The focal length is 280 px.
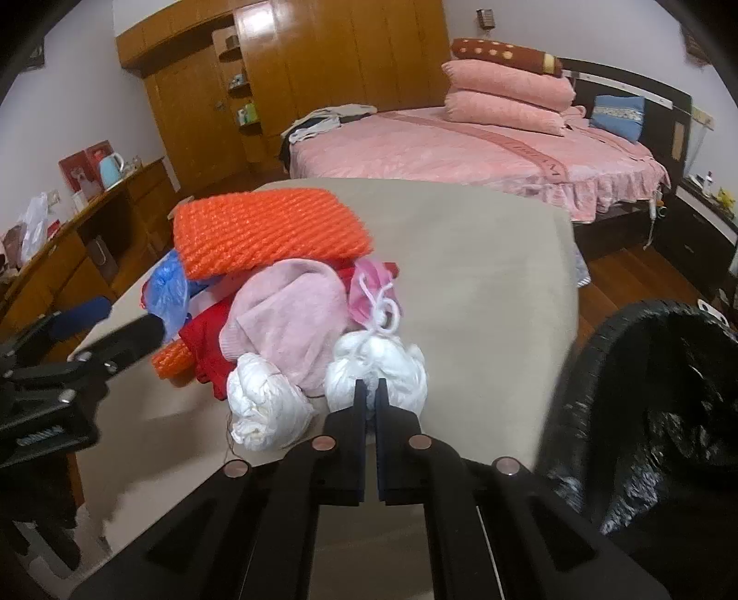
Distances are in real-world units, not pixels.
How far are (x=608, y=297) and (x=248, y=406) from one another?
1.19m

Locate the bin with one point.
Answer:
(655, 393)

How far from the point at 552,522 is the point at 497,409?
11.0 centimetres

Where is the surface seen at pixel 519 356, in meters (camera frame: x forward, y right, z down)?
(0.173, 0.102, 0.028)

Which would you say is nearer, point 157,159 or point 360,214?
point 360,214

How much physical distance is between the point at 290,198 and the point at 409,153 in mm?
635

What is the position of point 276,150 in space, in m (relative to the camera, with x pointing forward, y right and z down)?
(2.593, -1.006, -1.789)

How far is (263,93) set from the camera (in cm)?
210.0

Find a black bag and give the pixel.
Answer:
(683, 416)

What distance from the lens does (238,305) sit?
176mm

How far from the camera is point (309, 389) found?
0.18 m

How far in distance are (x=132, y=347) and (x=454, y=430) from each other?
16.9 centimetres

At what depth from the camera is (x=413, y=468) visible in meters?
0.07

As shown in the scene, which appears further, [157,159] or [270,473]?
[157,159]

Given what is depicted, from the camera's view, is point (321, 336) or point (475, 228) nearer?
point (321, 336)

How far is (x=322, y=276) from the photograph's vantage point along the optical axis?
192mm

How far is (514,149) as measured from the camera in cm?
71.4

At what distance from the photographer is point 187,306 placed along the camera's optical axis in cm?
16.5

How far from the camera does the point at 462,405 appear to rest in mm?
157
